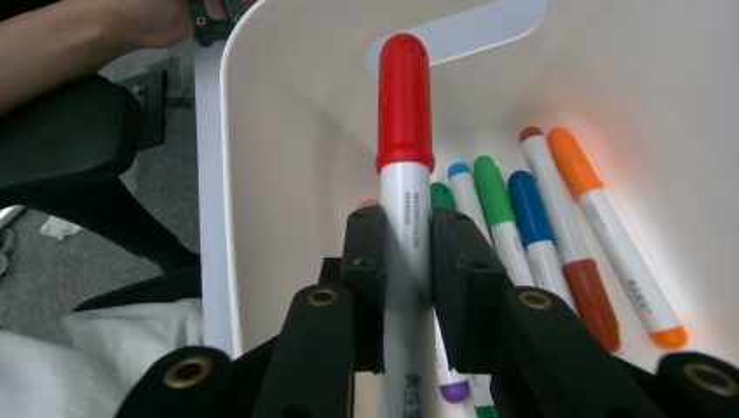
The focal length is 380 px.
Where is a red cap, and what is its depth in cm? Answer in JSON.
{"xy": [403, 145], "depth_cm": 10.1}
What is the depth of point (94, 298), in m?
0.490
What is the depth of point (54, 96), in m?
0.302
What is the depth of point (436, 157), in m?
0.245
